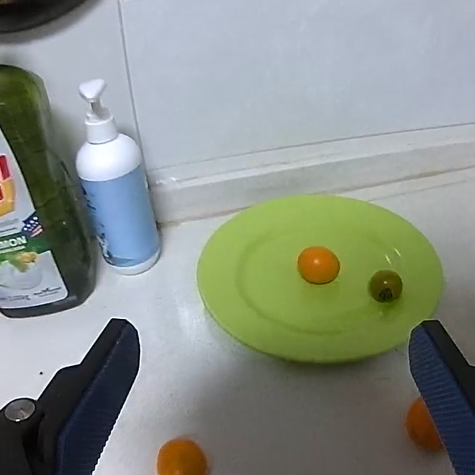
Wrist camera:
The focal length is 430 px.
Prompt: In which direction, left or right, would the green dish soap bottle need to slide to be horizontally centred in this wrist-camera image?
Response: right

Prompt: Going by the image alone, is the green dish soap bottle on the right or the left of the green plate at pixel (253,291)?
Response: left

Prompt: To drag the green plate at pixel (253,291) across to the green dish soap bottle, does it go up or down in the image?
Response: up

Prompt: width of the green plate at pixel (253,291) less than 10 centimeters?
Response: No.

